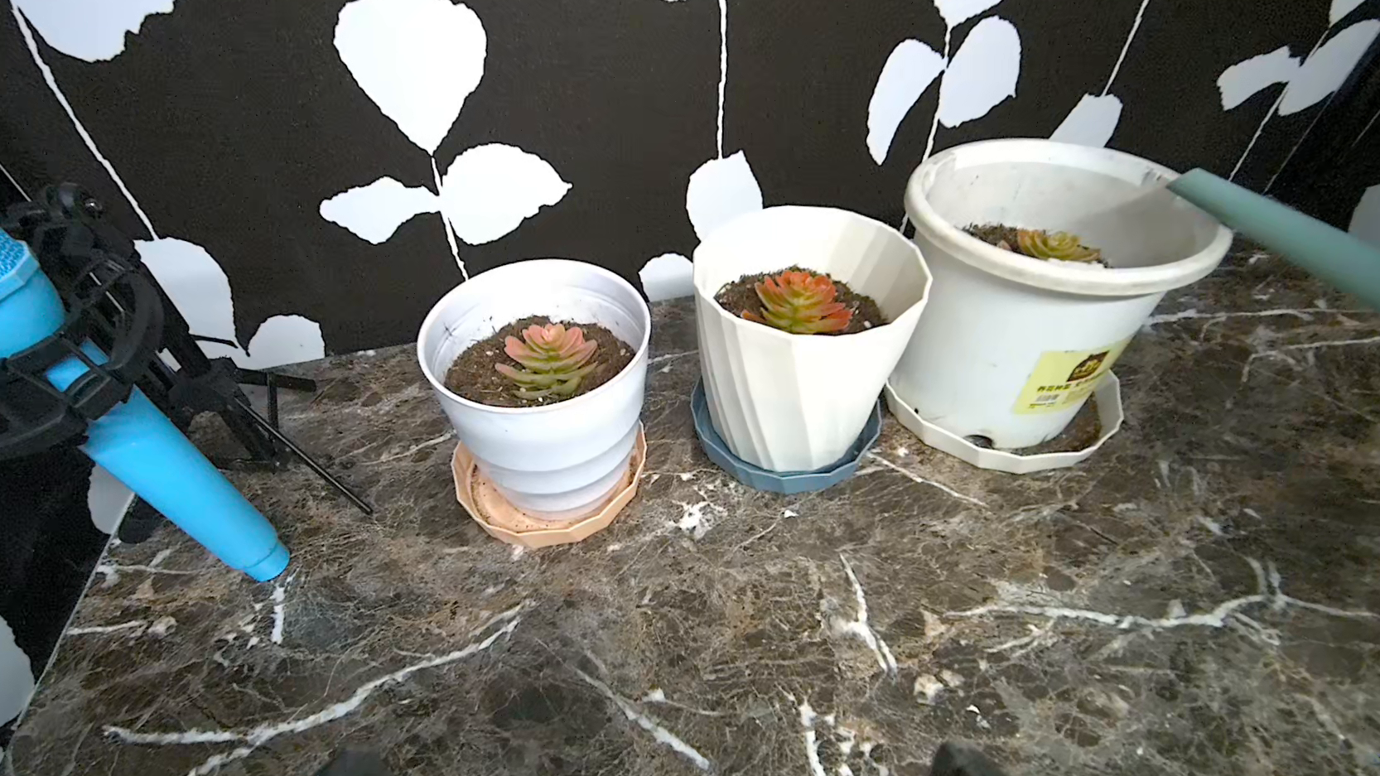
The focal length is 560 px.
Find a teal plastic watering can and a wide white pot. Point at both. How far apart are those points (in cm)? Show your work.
Teal plastic watering can: pixel (1295, 238), depth ≈ 27.1 cm
Wide white pot: pixel (550, 453), depth ≈ 30.0 cm
Difference in the image plane ≈ 38.2 cm
Depth difference = 30.0 - 27.1 = 2.9 cm
Distance = sqrt(difference in the image plane^2 + depth difference^2) = sqrt(38.2^2 + 2.9^2) = 38.3 cm
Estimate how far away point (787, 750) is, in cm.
28.0
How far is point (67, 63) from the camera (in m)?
0.36
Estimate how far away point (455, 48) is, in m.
0.40
